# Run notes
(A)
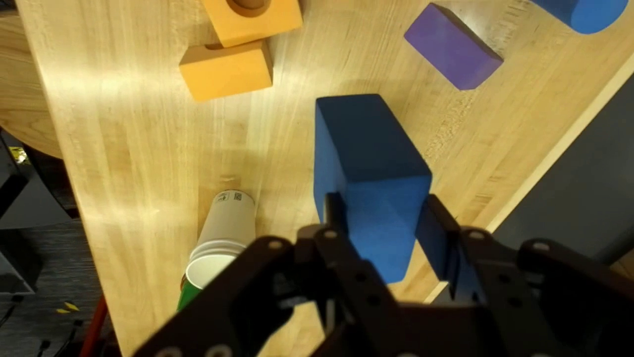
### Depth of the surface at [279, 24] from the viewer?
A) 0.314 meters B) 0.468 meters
A) 0.314 meters

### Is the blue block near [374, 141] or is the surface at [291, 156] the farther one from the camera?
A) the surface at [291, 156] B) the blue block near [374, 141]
A) the surface at [291, 156]

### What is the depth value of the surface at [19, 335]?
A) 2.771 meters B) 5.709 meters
A) 2.771 meters

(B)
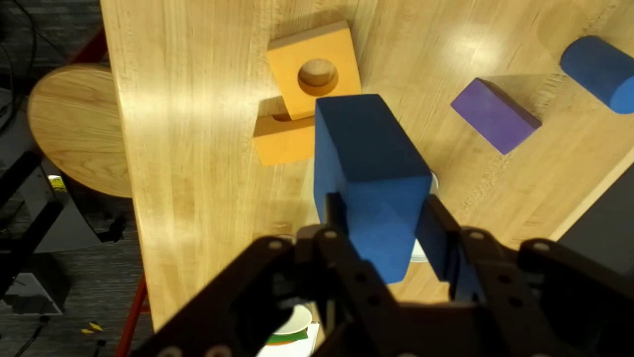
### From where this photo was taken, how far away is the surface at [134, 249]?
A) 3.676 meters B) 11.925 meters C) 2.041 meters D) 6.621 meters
C) 2.041 meters

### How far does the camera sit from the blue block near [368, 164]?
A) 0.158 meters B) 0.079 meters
A) 0.158 meters

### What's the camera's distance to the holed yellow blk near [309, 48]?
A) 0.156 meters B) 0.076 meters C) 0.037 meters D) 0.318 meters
D) 0.318 meters

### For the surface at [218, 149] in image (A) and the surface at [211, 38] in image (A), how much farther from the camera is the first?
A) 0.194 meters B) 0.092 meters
B) 0.092 meters

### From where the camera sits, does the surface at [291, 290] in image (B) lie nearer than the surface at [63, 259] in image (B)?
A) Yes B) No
A) Yes

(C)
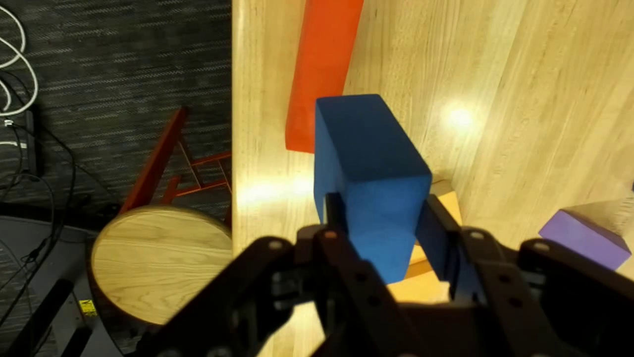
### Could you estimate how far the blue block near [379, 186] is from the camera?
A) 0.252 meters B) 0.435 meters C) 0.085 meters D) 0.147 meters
D) 0.147 meters

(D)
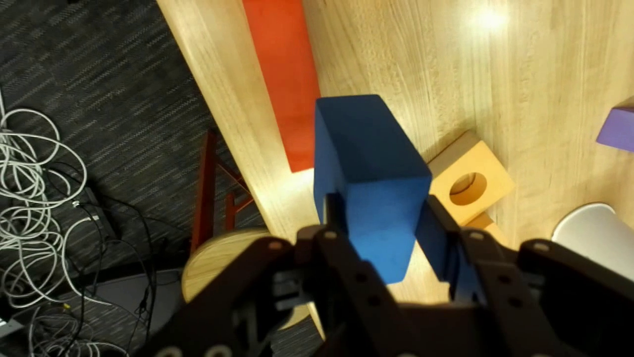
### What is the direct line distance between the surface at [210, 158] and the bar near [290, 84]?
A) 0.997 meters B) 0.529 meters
A) 0.997 meters

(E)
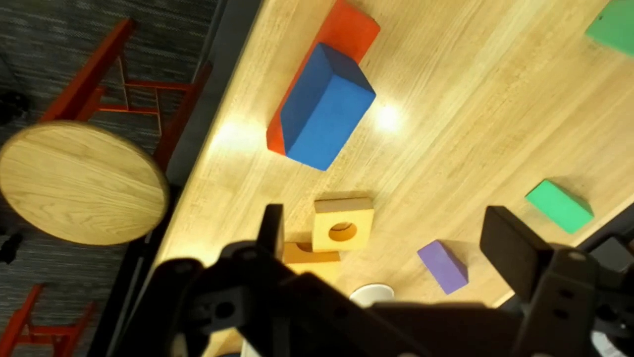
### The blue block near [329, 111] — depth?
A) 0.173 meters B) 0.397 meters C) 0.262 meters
C) 0.262 meters

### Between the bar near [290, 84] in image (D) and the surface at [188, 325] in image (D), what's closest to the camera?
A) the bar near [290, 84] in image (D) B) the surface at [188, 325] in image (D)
B) the surface at [188, 325] in image (D)

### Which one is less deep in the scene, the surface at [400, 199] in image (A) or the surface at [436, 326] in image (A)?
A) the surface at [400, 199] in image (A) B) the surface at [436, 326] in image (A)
B) the surface at [436, 326] in image (A)

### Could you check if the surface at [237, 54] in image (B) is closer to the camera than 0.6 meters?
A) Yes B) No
A) Yes

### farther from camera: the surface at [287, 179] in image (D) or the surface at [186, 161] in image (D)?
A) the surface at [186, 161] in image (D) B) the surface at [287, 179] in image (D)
A) the surface at [186, 161] in image (D)

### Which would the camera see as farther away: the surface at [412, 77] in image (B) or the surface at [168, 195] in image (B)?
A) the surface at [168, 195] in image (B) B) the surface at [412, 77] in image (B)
A) the surface at [168, 195] in image (B)

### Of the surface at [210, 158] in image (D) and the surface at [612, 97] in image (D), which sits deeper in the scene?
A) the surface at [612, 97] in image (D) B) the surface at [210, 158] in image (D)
B) the surface at [210, 158] in image (D)

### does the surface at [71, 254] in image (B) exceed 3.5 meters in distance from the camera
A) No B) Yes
A) No

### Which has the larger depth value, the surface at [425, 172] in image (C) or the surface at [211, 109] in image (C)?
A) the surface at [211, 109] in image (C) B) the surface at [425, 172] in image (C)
A) the surface at [211, 109] in image (C)

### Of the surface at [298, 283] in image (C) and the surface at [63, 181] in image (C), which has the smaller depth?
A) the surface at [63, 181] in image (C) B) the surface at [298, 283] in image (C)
B) the surface at [298, 283] in image (C)

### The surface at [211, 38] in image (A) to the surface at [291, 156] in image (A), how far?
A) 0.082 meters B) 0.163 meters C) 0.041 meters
B) 0.163 meters

